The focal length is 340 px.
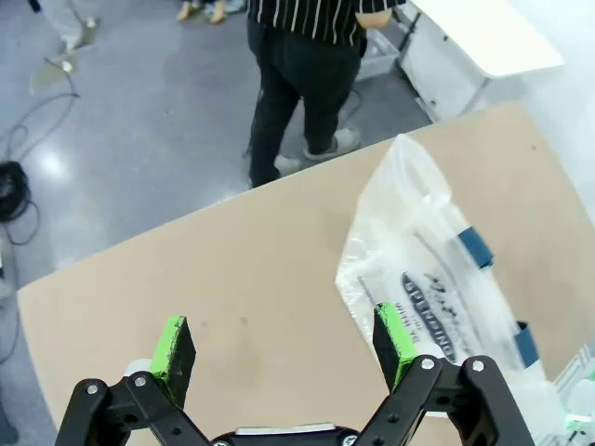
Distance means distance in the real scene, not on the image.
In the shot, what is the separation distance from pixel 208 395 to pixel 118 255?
10.14 inches

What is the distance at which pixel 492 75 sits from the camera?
711 millimetres

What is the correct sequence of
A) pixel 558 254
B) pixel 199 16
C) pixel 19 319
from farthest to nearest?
pixel 199 16, pixel 19 319, pixel 558 254

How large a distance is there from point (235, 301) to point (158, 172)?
49.83 inches

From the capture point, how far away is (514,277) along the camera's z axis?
0.53 m

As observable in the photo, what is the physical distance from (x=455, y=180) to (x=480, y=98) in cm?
123.0

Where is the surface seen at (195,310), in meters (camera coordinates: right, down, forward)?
(-0.149, 0.122, 0.470)

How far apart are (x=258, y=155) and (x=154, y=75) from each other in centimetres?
102.7

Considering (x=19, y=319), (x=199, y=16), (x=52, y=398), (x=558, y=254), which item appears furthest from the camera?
(x=199, y=16)

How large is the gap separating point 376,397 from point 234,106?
1623 mm

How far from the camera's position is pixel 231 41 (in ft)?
6.34

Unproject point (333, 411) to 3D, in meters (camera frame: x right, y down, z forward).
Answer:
(0.052, 0.266, 0.437)

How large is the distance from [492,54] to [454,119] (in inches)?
13.33

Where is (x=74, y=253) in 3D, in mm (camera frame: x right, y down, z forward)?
(-1052, 120, 1353)

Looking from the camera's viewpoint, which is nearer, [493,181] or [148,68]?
[493,181]

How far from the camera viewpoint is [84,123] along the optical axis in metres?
1.61

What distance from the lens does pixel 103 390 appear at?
0.08 metres

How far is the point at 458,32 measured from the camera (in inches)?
29.65

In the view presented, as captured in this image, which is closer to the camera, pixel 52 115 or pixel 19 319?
pixel 19 319

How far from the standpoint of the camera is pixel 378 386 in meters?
0.45

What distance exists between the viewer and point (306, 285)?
0.50m

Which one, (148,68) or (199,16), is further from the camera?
(199,16)

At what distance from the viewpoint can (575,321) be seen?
51.5cm
